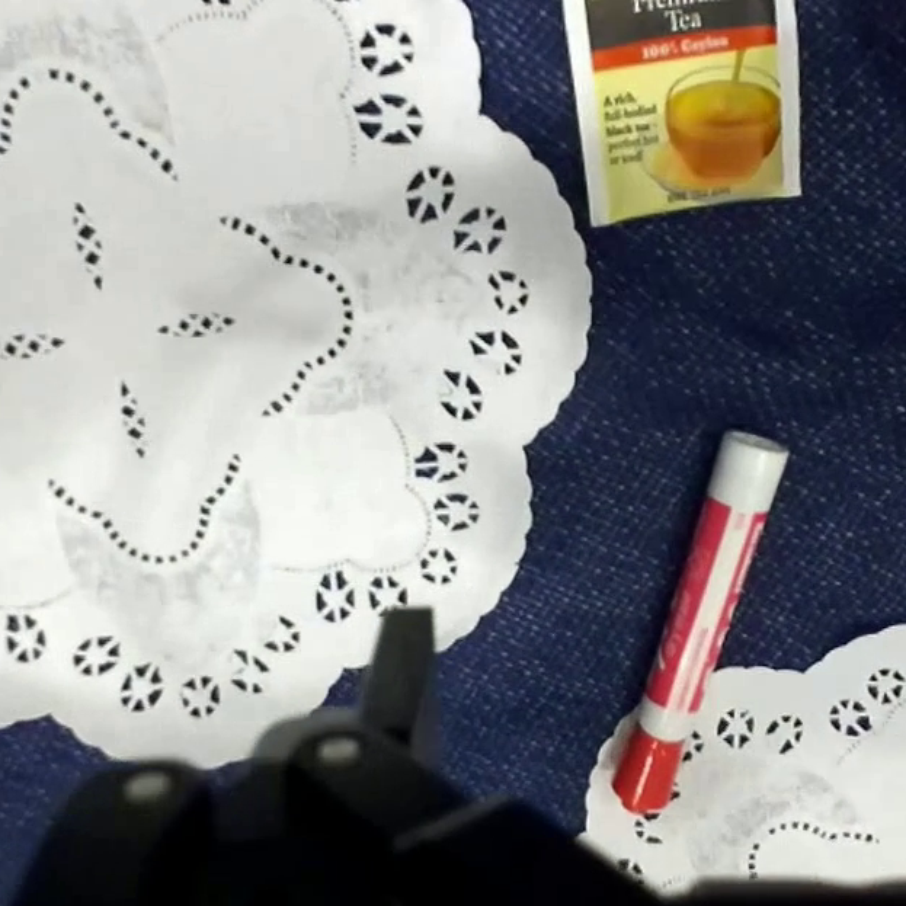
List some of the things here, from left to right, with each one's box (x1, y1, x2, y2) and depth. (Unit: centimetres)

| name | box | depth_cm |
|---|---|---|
| yellow tea bag packet | [563, 0, 800, 225] | 26.3 |
| red and white marker | [612, 432, 788, 813] | 28.3 |

